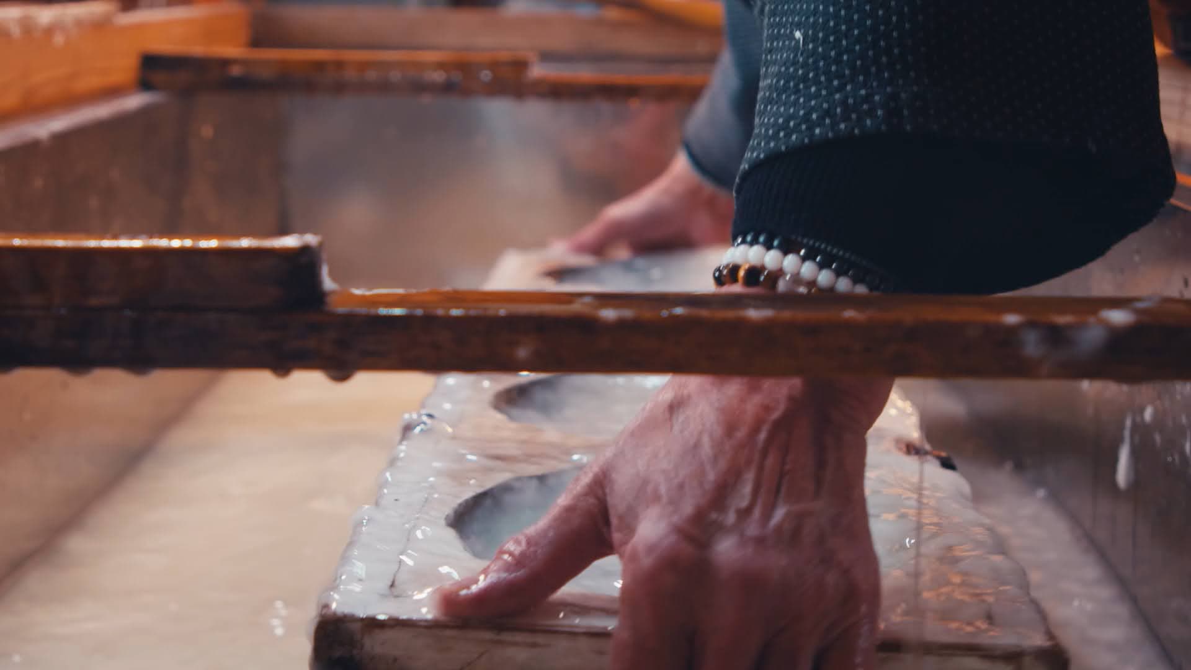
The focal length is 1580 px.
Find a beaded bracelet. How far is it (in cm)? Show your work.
Pixel: (794, 268)
Edges: (723, 261), (890, 283)
Size in the image = √((890 - 723)² + (283 - 261)²) = 168 px
Actual size ≈ 5.8 cm
Depth = focal length × actual size / size in the image = 1580 × 5.8 / 168 = 54.5 cm
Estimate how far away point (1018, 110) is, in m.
0.53
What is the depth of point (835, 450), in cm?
56.3
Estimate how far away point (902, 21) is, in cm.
53.0
